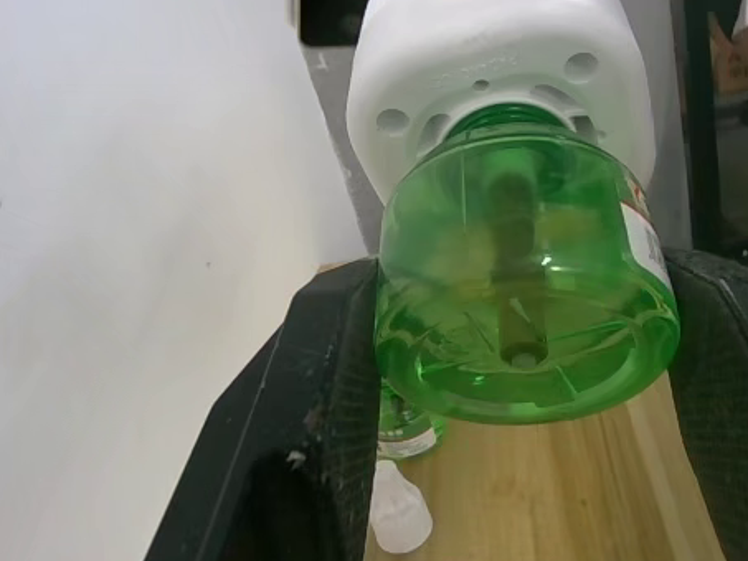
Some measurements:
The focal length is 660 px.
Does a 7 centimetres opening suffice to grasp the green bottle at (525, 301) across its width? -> yes
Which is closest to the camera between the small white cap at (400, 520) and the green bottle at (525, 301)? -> the green bottle
